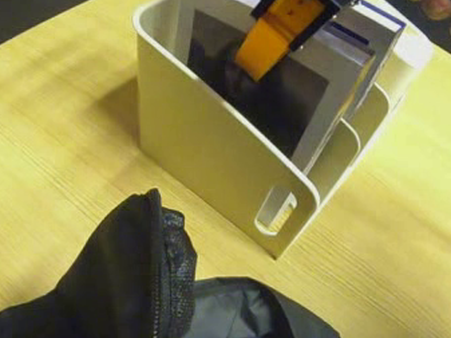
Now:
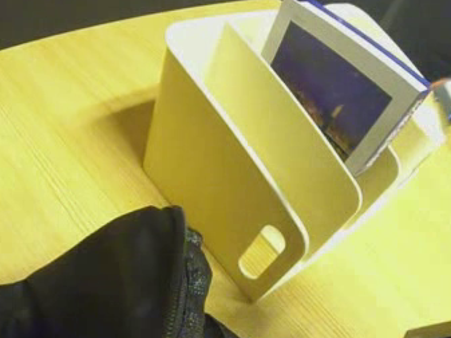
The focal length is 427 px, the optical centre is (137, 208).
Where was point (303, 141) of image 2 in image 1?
hidden
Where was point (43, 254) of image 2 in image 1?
[65, 257]
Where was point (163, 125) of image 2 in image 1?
[149, 102]
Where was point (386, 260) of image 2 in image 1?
[397, 192]
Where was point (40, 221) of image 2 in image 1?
[58, 224]
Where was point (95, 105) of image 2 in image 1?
[78, 95]
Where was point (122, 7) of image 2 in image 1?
out of view
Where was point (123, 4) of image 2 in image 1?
out of view
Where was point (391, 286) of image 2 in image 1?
[408, 216]
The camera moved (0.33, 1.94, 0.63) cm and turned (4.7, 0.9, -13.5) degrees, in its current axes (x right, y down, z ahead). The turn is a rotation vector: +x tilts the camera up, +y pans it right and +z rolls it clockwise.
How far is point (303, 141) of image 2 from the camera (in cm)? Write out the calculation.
In image 1: hidden, so can't triangulate
Estimated depth ≈ 38.2 cm
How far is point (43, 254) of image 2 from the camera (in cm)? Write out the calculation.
In image 1: (65, 257)
Lens distortion: too large to triangulate
Estimated depth ≈ 42.4 cm
